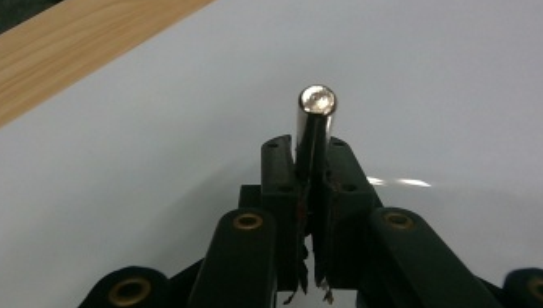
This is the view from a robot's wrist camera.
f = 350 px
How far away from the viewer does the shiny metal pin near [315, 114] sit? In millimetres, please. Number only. 77
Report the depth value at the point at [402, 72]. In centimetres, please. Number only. 17.4
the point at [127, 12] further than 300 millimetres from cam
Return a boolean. False
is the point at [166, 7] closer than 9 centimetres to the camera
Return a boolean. False
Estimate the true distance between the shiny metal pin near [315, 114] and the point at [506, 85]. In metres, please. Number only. 0.141
